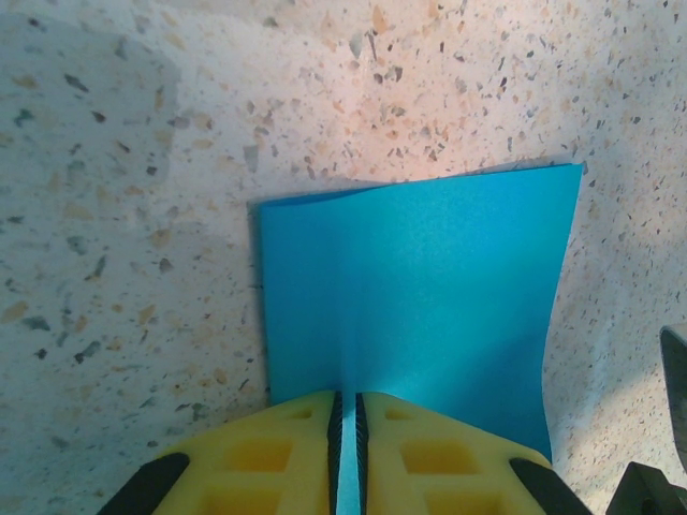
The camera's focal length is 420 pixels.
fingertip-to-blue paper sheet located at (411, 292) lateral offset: 14 mm right.
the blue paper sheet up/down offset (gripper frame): 22 mm up.
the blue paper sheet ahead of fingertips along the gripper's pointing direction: 15 mm.
